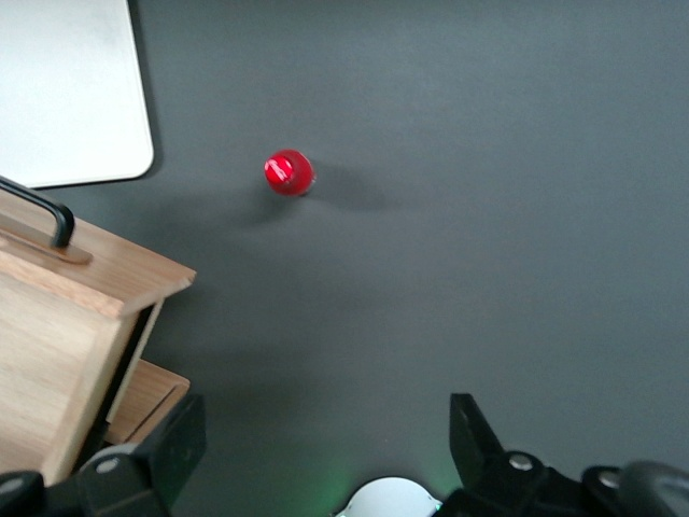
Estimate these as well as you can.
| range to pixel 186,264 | 592 millimeters. |
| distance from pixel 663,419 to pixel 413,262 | 487 millimeters. |
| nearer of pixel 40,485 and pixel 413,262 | Pixel 40,485. |
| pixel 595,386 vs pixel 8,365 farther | Pixel 595,386. |
